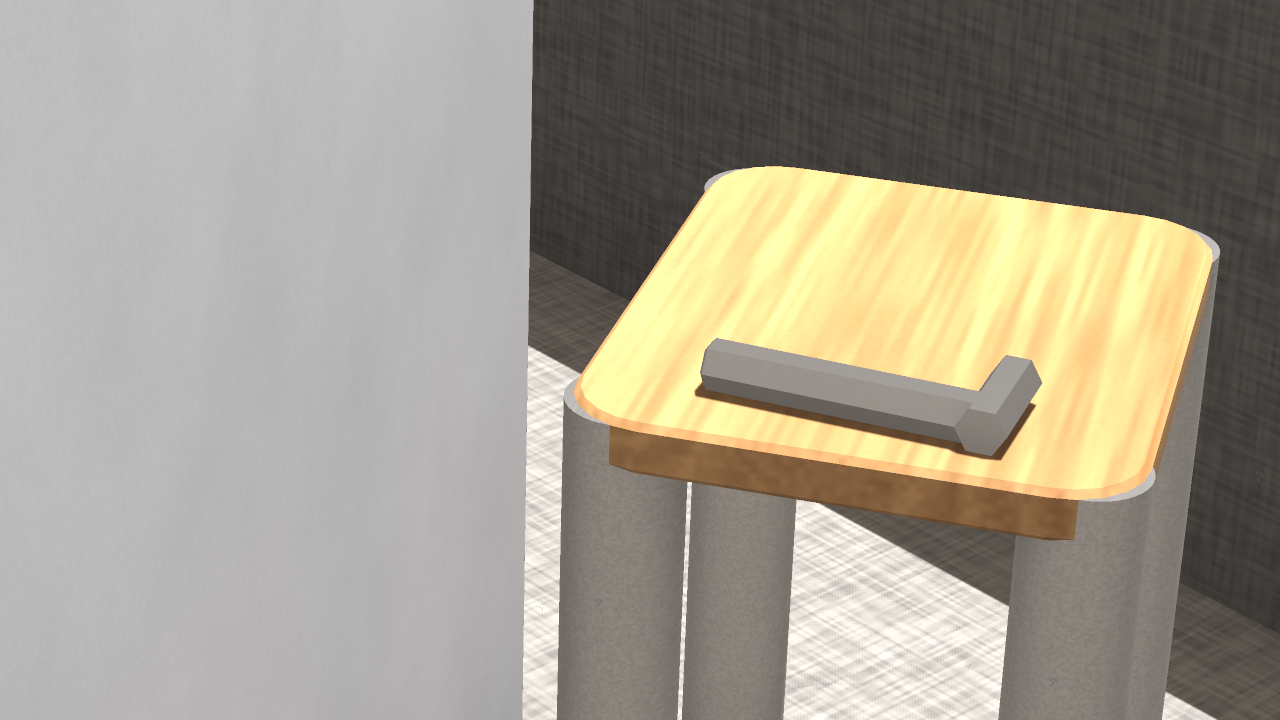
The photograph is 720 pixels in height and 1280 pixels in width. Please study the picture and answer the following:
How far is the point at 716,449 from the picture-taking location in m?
0.42

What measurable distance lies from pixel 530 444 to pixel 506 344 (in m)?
0.15

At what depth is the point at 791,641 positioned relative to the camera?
0.61 metres

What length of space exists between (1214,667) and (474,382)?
0.18 meters

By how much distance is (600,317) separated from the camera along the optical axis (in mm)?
741

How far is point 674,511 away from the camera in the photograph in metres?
0.44

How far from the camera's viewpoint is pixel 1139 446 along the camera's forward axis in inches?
16.68

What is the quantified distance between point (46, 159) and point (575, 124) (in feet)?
1.39

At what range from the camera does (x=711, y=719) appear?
1.760ft

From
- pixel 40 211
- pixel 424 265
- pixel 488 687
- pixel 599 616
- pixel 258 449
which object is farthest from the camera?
pixel 488 687

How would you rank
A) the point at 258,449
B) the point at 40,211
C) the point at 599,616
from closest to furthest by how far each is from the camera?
the point at 40,211
the point at 258,449
the point at 599,616

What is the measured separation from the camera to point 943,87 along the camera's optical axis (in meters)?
0.65

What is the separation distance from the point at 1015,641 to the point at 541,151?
0.35 metres

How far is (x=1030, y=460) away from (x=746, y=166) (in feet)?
0.96

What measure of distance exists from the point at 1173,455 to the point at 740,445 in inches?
3.96

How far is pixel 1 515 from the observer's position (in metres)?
0.33

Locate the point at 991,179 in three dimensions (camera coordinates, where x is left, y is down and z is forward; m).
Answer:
(-0.073, -0.037, 0.646)

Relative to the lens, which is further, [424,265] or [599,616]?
[424,265]

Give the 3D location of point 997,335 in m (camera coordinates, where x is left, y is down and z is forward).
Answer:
(-0.052, -0.004, 0.453)

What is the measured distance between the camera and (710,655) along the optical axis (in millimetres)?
531

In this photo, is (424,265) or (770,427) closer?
(770,427)

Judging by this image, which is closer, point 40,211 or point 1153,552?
point 40,211

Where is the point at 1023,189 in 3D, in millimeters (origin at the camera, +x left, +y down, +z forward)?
(-79, -35, 640)
